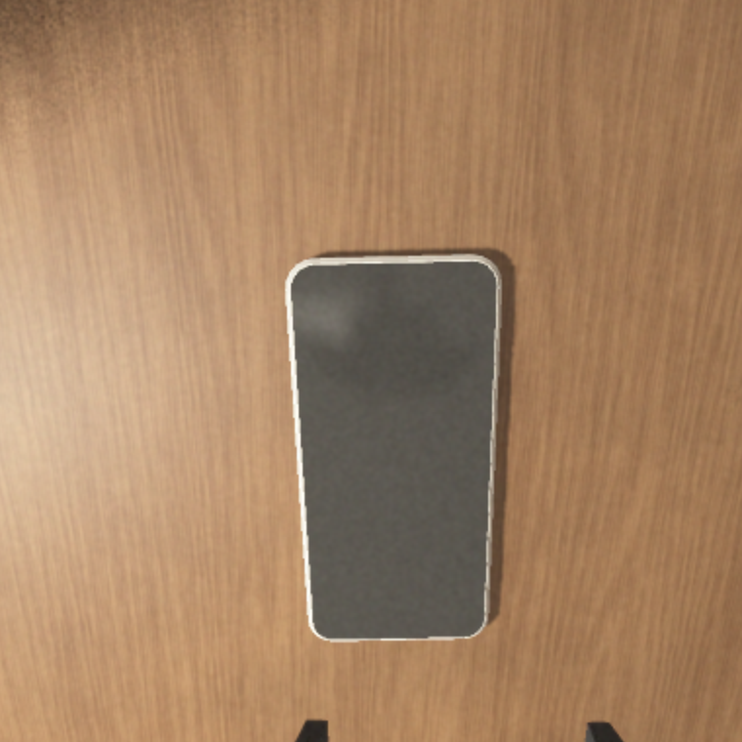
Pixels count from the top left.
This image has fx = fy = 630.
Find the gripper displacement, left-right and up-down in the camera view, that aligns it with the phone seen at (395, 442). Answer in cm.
left: 1.2 centimeters / up: 1.0 centimeters
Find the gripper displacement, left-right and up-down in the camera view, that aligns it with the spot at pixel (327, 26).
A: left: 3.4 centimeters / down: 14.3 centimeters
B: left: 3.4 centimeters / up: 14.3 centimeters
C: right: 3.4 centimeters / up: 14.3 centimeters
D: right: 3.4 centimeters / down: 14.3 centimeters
B
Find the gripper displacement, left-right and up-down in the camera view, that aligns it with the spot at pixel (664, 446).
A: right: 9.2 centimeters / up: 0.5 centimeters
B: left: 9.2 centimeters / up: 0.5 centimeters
A
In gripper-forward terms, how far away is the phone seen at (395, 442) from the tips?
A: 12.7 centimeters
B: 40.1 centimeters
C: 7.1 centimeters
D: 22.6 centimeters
A
